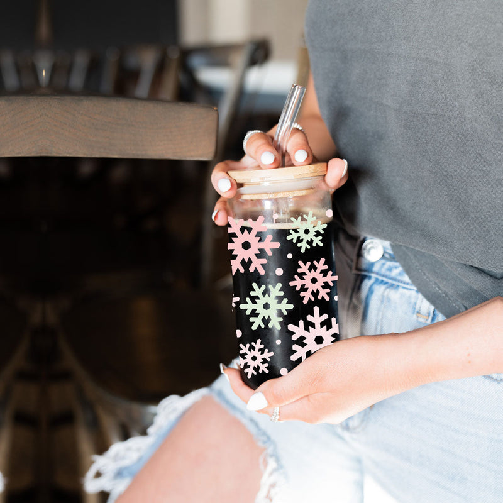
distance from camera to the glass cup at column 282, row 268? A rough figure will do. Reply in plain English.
Measured from the camera, the glass cup at column 282, row 268 is 62 cm away.
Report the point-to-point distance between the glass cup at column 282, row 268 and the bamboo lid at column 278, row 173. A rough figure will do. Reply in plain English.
Between the glass cup at column 282, row 268 and the bamboo lid at column 278, row 173, the distance is 7 cm.
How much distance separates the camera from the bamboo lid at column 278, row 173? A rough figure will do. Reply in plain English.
Measured from the camera, the bamboo lid at column 278, row 173 is 59 cm away.
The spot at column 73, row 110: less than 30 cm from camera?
nope
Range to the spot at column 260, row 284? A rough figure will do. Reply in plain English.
The distance from the camera to the spot at column 260, row 284 is 62 cm.
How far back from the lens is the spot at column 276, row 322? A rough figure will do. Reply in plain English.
The spot at column 276, row 322 is at a depth of 63 cm.
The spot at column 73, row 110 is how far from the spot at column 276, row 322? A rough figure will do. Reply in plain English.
Going straight from the spot at column 276, row 322 to the spot at column 73, row 110 covers 21 cm.
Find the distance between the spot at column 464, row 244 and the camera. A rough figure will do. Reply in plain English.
In this image, the depth of the spot at column 464, row 244 is roughly 67 cm.
